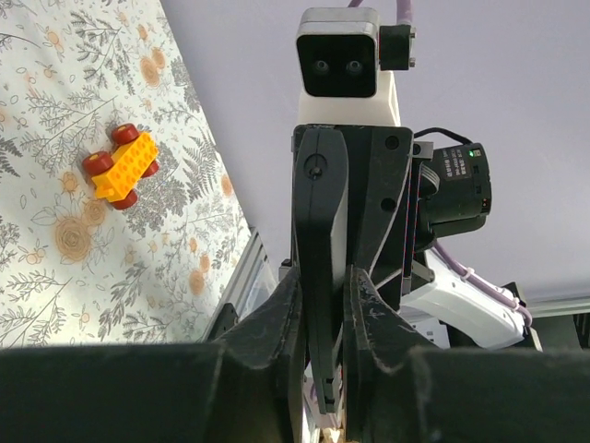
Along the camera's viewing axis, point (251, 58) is 676mm out.
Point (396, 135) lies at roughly 199mm from the camera.
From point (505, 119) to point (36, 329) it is 698mm.
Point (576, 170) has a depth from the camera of 661mm.
